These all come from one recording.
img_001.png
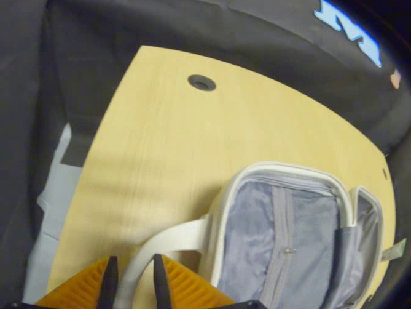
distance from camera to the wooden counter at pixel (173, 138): 328 millimetres
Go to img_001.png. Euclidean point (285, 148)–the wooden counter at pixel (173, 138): 253 millimetres
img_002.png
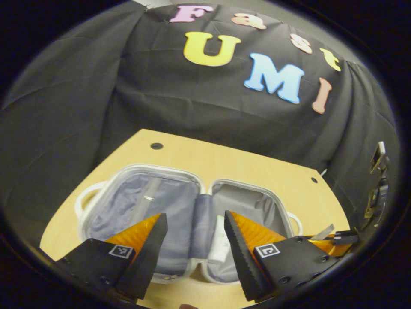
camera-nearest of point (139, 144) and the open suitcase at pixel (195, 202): The open suitcase at pixel (195, 202)
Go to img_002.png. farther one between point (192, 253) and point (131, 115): Point (131, 115)
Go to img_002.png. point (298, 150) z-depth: 981 millimetres
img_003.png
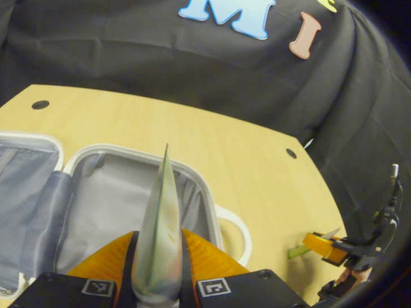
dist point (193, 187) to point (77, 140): 308 millimetres
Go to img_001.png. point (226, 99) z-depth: 449 millimetres
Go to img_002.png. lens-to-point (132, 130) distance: 1041 millimetres
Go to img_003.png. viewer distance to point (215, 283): 61 millimetres
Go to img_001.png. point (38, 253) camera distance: 735 millimetres
